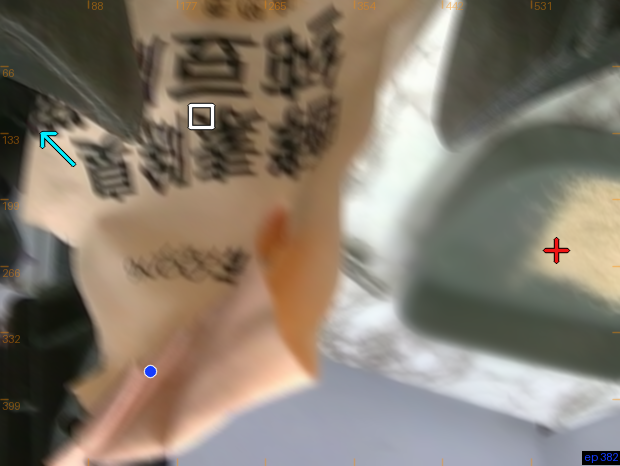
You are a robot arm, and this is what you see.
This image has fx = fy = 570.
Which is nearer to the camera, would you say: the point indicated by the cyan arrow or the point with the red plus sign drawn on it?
point indicated by the cyan arrow
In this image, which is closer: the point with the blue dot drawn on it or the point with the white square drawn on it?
point with the blue dot drawn on it
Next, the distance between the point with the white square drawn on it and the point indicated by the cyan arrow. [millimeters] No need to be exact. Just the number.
65
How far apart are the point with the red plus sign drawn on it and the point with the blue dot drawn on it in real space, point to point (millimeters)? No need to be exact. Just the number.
467
